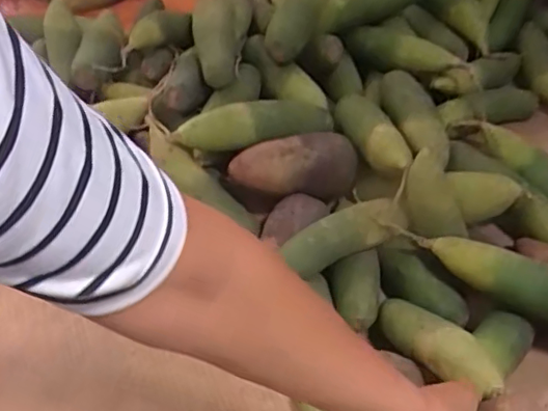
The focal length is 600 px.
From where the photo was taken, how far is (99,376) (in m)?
0.694

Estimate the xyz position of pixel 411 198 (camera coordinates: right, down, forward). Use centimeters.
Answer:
(16.7, -0.4, 75.8)

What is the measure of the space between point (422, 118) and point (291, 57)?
21.2 cm

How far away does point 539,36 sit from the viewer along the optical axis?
1.118m

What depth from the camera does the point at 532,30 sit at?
111.9 cm

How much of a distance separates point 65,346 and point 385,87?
0.586 meters

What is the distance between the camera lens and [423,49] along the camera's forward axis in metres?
0.964

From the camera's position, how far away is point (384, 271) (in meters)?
0.748

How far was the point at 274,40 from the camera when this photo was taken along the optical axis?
90.6 cm

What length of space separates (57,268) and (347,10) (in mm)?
855

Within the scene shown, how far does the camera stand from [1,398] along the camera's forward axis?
0.658 metres

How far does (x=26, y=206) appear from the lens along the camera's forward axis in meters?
0.216

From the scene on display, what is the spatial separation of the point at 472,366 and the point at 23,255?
473mm

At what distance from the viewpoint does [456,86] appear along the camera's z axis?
970 millimetres

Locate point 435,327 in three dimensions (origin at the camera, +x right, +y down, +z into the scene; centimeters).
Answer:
(16.9, 13.0, 63.0)

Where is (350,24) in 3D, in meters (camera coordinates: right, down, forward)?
(0.120, -0.284, 1.029)
